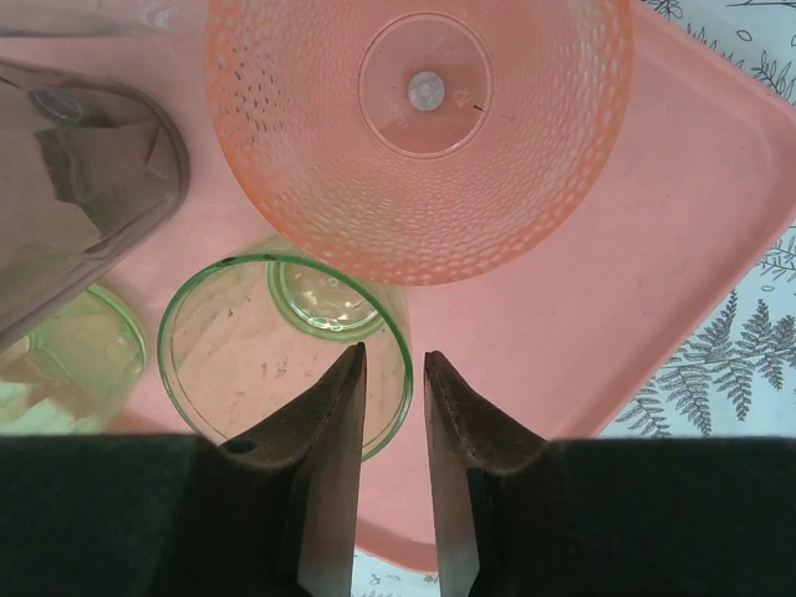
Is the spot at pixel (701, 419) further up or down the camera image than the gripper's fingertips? down
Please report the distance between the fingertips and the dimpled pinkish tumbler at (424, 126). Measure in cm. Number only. 9.0
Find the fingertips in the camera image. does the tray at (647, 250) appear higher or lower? higher
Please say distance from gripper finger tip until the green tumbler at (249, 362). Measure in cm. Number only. 6.0
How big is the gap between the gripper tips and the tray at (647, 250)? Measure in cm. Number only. 11.7
